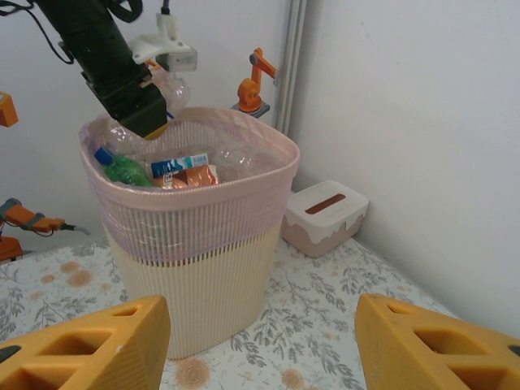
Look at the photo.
<question>L/R offset to the bin at pixel [196, 269] from the tips? Use m.</question>
<answer>left: 0.076</answer>
<question>How far ahead of the fingertips, along the approach axis, is the bin at pixel [196, 269]? Use m. Digits only.</question>
<answer>0.225</answer>
